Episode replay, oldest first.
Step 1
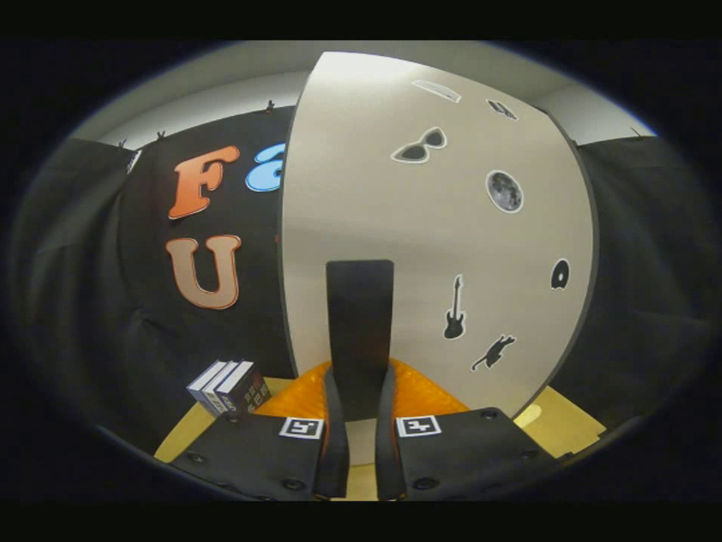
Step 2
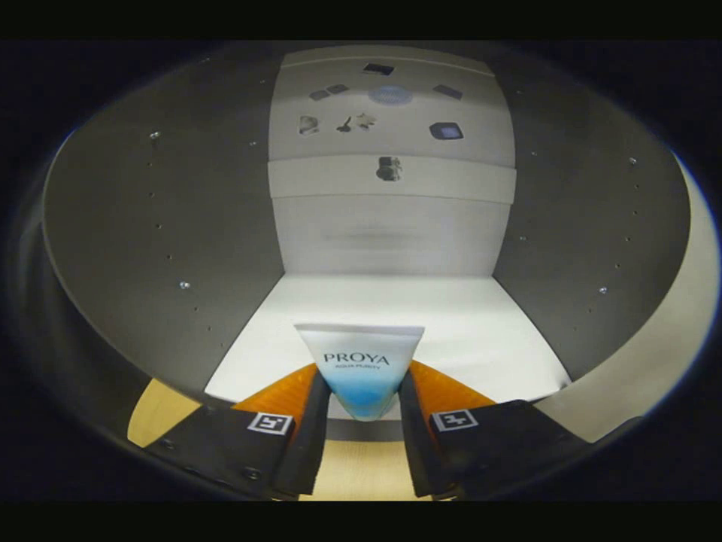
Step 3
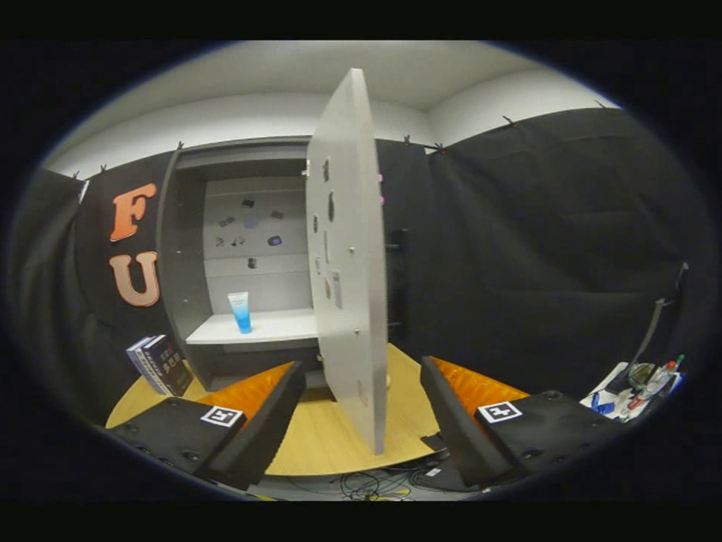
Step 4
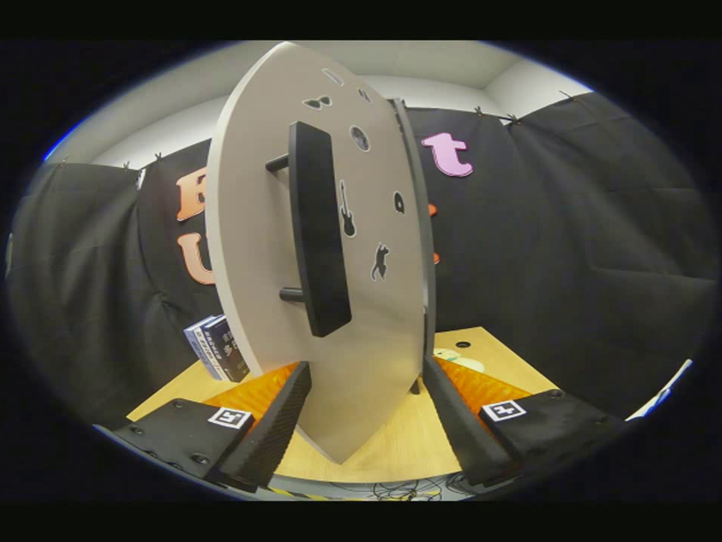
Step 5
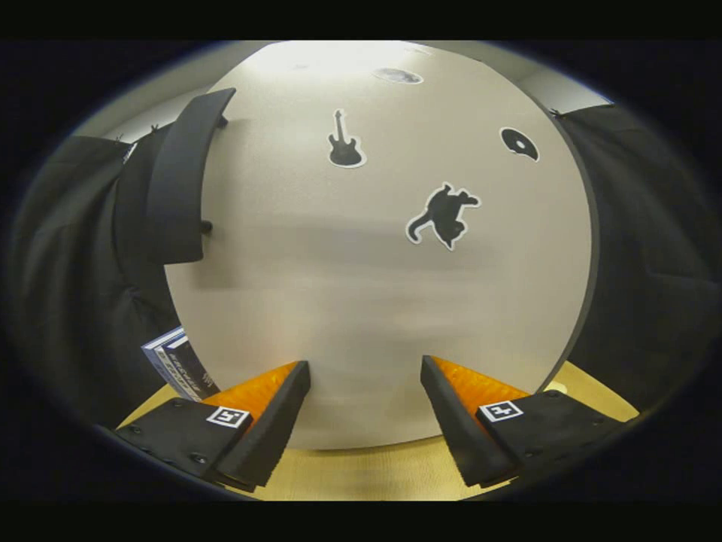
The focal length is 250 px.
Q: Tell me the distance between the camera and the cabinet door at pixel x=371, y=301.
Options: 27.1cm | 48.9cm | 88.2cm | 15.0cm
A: 15.0cm
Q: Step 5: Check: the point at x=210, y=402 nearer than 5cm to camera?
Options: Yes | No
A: No
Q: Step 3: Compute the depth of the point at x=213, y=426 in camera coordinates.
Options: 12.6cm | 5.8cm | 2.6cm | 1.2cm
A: 5.8cm
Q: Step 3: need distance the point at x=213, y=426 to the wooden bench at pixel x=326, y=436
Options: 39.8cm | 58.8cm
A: 58.8cm
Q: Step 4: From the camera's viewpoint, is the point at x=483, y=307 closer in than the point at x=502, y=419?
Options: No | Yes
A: No
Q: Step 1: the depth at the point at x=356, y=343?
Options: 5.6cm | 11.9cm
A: 11.9cm
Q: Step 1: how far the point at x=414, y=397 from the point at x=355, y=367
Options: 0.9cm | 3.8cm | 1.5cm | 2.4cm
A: 3.8cm
